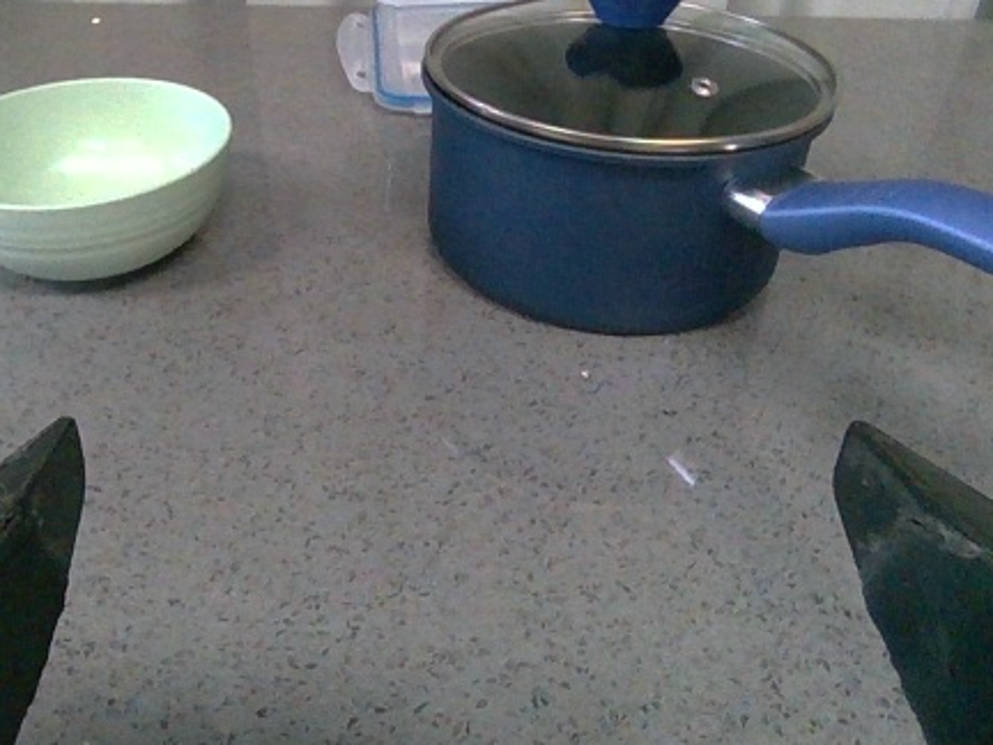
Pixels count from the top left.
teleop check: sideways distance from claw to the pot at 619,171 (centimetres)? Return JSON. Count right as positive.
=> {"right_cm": 8.2}
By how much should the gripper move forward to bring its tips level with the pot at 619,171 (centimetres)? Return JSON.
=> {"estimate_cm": 22.1}
